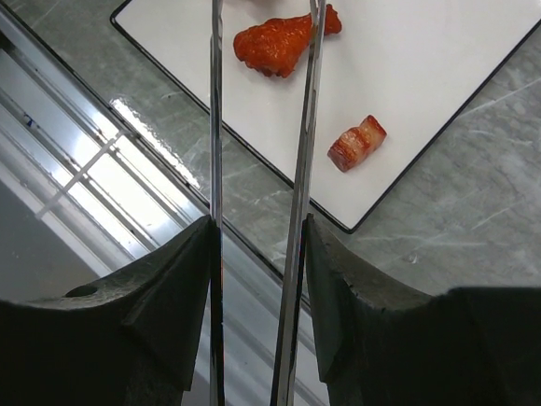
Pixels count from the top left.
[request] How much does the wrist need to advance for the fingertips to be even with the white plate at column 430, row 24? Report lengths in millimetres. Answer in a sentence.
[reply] Along where the gripper points, the separation between its tips and the white plate at column 430, row 24 is 161 mm.
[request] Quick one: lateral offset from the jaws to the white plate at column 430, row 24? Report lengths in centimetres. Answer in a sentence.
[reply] I need to move sideways to line up with the white plate at column 430, row 24, and the move is 11.3 cm to the right.
